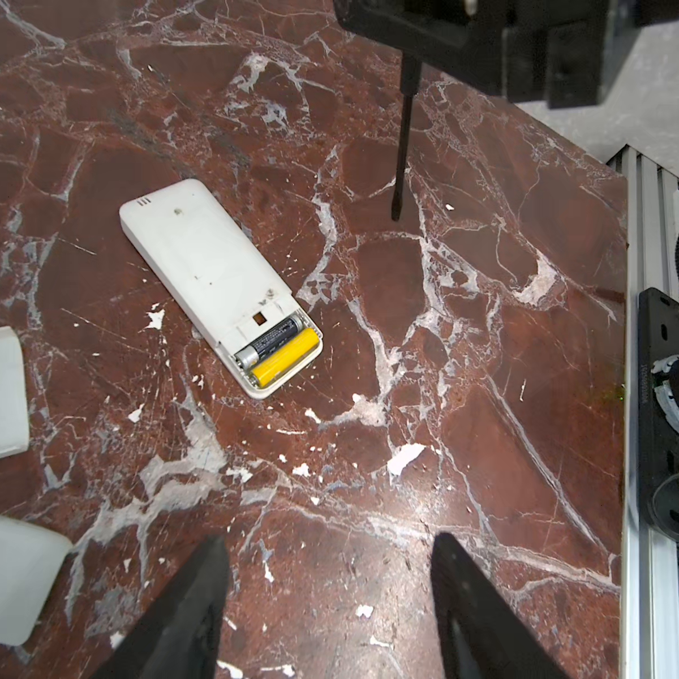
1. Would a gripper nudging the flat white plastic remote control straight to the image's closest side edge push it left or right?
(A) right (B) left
(B) left
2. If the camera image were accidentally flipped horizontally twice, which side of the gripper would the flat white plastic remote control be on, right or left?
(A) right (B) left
(B) left
